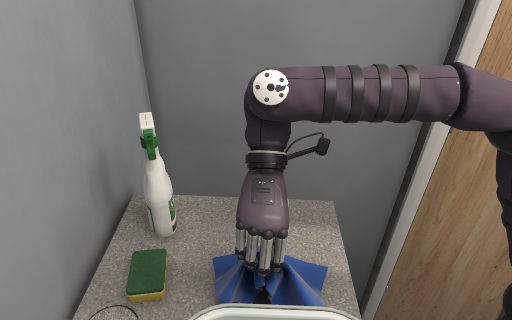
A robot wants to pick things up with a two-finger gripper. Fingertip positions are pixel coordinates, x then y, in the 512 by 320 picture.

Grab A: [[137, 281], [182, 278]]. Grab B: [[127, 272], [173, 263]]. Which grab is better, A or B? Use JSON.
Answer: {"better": "B", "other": "finger_hits_object"}

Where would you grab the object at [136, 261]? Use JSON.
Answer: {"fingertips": [[125, 280], [172, 275]]}

